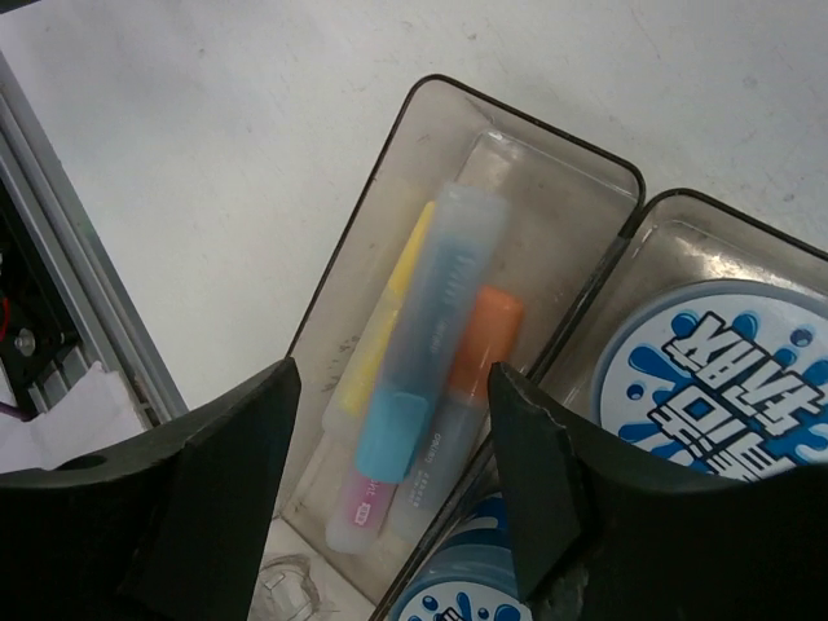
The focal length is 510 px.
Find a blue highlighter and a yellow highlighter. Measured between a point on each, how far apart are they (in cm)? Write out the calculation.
Blue highlighter: pixel (437, 265), depth ≈ 18.0 cm
Yellow highlighter: pixel (343, 414), depth ≈ 23.3 cm
Gap across the image ≈ 7.5 cm
Depth gap = 23.3 − 18.0 = 5.3 cm
Distance = √(gap across the image² + depth gap²) = √(7.5² + 5.3²) = 9.2 cm
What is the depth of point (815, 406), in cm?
10.8
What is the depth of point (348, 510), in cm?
23.0
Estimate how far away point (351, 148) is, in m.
0.24
